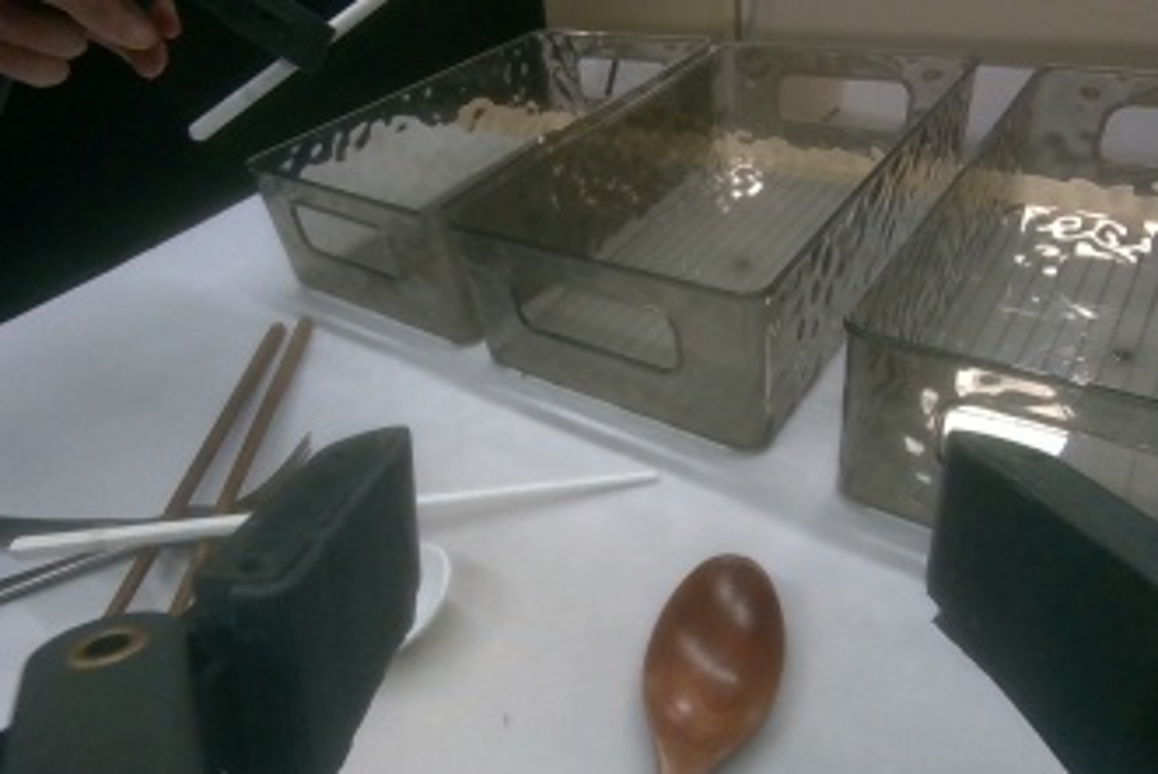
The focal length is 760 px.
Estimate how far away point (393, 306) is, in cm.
40.9
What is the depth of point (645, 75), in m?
0.531
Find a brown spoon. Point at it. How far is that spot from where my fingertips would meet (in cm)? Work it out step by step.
Where the fingertips would meet: pixel (664, 480), depth ≈ 11.2 cm
Brown spoon: pixel (715, 653), depth ≈ 22.6 cm
Ahead = object depth − fingertip depth = 22.6 − 11.2 = 11.4 cm
Right of the fingertips ≈ 2.5 cm
Down from the fingertips ≈ 6.0 cm
Straight-line distance = √(ahead² + right² + down²) = √(11.4² + 2.5² + 6.0²) = 13.1 cm
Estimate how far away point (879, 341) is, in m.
0.233
